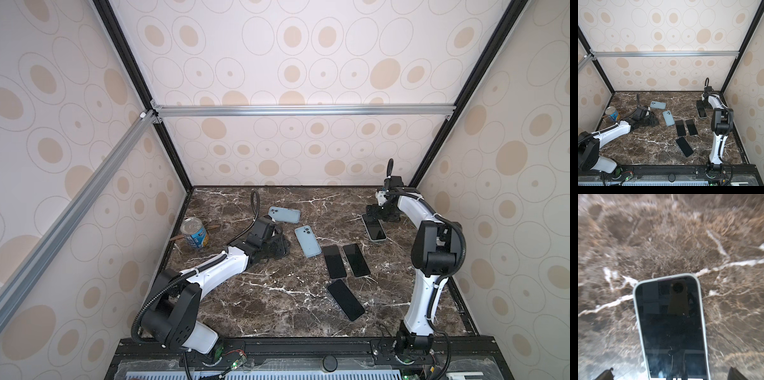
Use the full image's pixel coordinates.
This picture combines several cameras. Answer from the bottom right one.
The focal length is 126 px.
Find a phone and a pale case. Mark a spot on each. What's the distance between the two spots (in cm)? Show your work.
Phone: at (671, 341), depth ≈ 14.5 cm
Pale case: at (704, 329), depth ≈ 14.1 cm
Gap across the image ≈ 3.9 cm
Depth gap = 14.5 − 14.1 = 0.4 cm
Straight-line distance = √(gap across the image² + depth gap²) = √(3.9² + 0.4²) = 3.9 cm
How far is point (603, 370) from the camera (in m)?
0.161
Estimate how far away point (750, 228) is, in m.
0.136
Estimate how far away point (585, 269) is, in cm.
14.9
